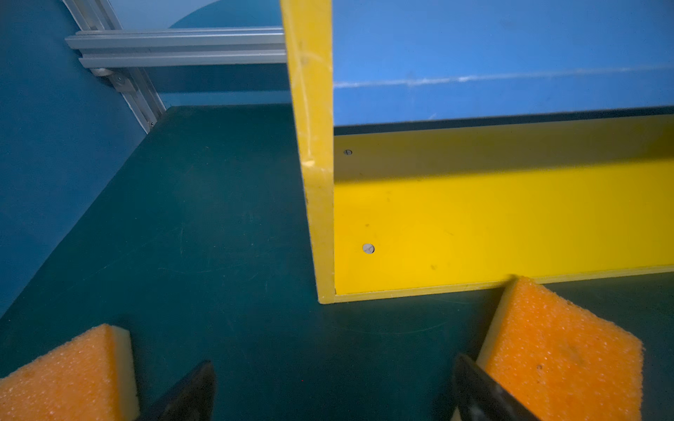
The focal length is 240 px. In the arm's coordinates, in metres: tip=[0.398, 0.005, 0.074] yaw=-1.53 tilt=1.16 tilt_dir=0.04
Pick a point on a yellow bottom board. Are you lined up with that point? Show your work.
Yellow bottom board: pixel (462, 230)
Going straight down, the gripper lands at: (332, 392)
Error right in the image ≈ 0.113 m
Error up in the image ≈ 0.105 m
Image right, in the arm's axes = (cos(yaw), sin(yaw)) = (cos(-1.53), sin(-1.53)) = (0.041, -0.999)
Image up, in the arm's axes = (-sin(yaw), cos(yaw)) = (0.999, 0.041)
Move = error right * image right + error up * image up = 0.113 * (0.041, -0.999) + 0.105 * (0.999, 0.041) = (0.110, -0.109) m
Target = tip + move = (0.398, 0.005) + (0.110, -0.109) = (0.508, -0.104) m
Distance to move = sqrt(0.110^2 + (-0.109)^2) = 0.155 m
Lined up (within 0.02 m)? 0.155 >= 0.02, so no
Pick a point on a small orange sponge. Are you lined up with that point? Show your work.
Small orange sponge: pixel (78, 383)
Going straight down, the gripper lands at: (332, 392)
Error right in the image ≈ -0.147 m
Error up in the image ≈ 0.003 m
Image right, in the arm's axes = (cos(yaw), sin(yaw)) = (cos(-1.53), sin(-1.53)) = (0.041, -0.999)
Image up, in the arm's axes = (-sin(yaw), cos(yaw)) = (0.999, 0.041)
Move = error right * image right + error up * image up = -0.147 * (0.041, -0.999) + 0.003 * (0.999, 0.041) = (-0.003, 0.147) m
Target = tip + move = (0.398, 0.005) + (-0.003, 0.147) = (0.395, 0.152) m
Distance to move = sqrt((-0.003)^2 + 0.147^2) = 0.147 m
Lined up (within 0.02 m)? 0.147 >= 0.02, so no
